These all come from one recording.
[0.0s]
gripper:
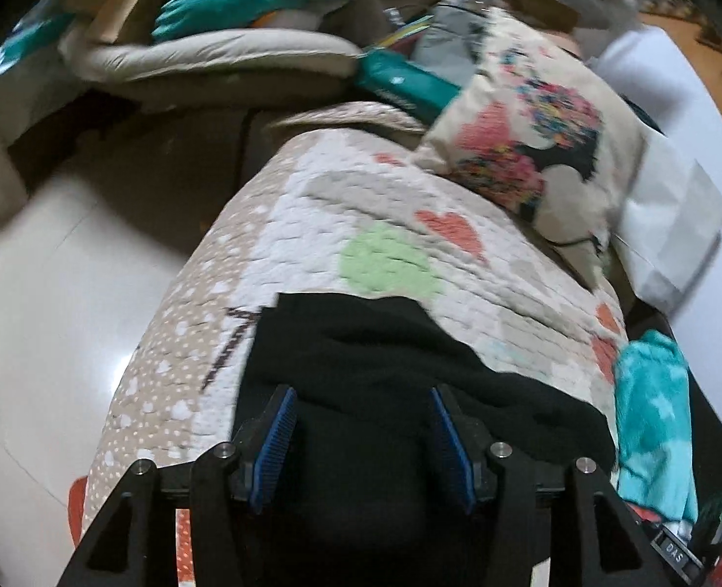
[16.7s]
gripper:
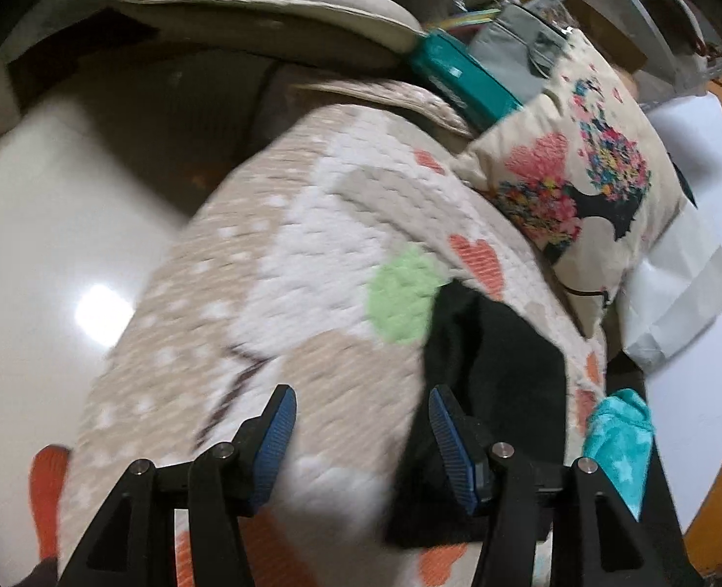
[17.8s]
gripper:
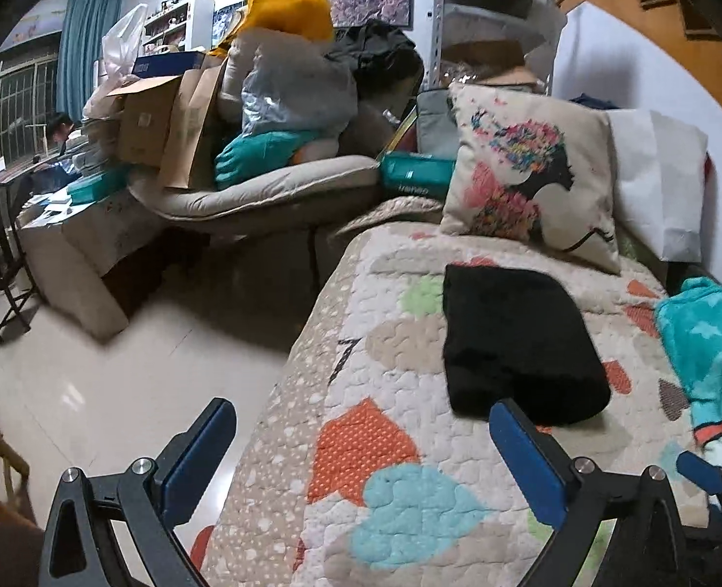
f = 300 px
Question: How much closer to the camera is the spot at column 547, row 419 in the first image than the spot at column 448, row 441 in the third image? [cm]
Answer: 4.8 cm

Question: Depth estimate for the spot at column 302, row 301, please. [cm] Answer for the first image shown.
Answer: 18.3 cm

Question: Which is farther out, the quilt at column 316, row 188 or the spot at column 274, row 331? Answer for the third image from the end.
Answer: The quilt at column 316, row 188

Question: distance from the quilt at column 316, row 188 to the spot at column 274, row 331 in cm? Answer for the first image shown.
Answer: 16.9 cm

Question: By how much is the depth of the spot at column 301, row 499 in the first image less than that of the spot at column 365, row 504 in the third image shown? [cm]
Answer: 6.4 cm

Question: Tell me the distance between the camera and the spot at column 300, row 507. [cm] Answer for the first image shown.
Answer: 10.6 cm

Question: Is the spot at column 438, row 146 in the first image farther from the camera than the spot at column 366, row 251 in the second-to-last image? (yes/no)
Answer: Yes

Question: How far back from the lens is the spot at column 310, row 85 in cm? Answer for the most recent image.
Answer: 65.5 cm

